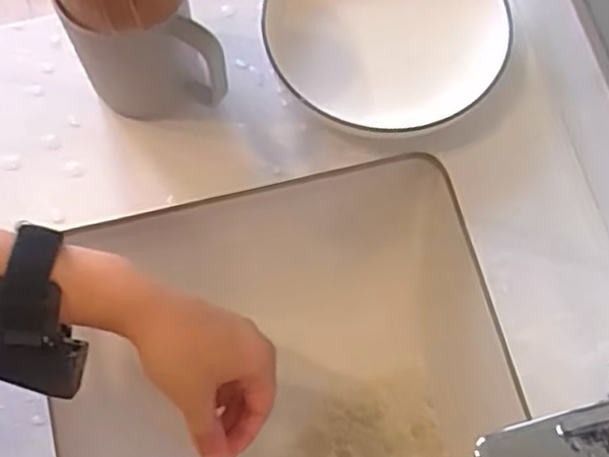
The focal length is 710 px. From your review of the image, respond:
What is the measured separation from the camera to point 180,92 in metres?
0.497

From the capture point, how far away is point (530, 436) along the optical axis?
1.077ft

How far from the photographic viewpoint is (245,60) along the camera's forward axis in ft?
1.747

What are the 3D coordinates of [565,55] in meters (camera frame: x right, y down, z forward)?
(0.189, -0.124, 0.526)

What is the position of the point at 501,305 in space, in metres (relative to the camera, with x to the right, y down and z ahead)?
(0.134, 0.052, 0.478)

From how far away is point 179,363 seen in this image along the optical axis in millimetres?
384

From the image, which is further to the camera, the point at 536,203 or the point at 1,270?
the point at 536,203

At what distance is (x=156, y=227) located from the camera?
51.3 cm

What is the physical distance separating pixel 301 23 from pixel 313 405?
30.0cm

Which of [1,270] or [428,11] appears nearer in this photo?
[1,270]

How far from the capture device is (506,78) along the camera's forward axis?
536 mm

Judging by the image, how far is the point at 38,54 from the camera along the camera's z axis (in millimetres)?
529

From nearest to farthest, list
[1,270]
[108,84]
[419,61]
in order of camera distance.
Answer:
1. [1,270]
2. [108,84]
3. [419,61]

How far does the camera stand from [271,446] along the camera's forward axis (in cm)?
56.1

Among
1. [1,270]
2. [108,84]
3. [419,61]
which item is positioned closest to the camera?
[1,270]

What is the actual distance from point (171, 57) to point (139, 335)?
189mm

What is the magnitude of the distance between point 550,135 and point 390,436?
10.51 inches

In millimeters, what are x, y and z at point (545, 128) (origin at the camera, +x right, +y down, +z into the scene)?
(180, -74, 540)

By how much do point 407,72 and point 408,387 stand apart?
0.251 m

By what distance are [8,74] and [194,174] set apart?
160mm

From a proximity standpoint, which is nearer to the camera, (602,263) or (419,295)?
(602,263)

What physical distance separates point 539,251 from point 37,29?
404 mm

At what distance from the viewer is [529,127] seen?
53.5 centimetres
